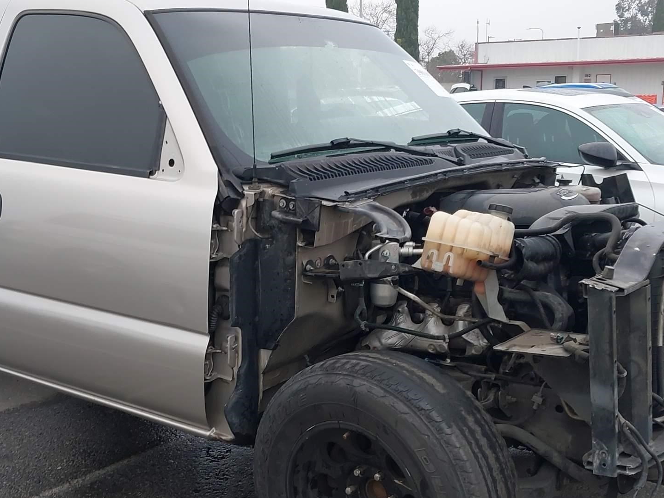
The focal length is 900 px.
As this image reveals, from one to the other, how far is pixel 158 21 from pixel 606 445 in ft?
7.39

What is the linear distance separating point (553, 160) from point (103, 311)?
4682mm

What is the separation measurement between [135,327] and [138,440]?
1417mm

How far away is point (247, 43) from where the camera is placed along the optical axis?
3.75 metres

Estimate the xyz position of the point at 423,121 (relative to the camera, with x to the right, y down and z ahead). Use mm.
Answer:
(409, -568, 4134)

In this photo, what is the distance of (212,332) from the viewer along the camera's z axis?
3247 millimetres

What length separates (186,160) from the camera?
3.28 metres

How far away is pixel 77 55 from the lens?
373cm

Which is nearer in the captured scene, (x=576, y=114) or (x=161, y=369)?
(x=161, y=369)

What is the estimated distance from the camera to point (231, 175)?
3202 millimetres

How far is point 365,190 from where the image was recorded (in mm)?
3172

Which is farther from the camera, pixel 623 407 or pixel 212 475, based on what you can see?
pixel 212 475

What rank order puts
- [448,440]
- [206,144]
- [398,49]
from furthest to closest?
[398,49] → [206,144] → [448,440]

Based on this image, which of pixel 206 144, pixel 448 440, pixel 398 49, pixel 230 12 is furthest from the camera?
pixel 398 49

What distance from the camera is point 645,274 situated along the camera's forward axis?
8.92ft

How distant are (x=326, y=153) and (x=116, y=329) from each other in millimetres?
1066

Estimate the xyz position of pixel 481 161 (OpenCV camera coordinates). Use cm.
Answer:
(62, -36, 384)

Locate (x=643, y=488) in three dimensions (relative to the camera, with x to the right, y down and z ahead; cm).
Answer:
(112, 87, 327)

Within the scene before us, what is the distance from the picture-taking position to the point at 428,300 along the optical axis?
3.30 meters

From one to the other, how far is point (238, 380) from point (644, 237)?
1.45 meters

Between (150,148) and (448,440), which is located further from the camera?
(150,148)

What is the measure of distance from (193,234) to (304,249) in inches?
15.7

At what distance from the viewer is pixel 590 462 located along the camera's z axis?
273cm
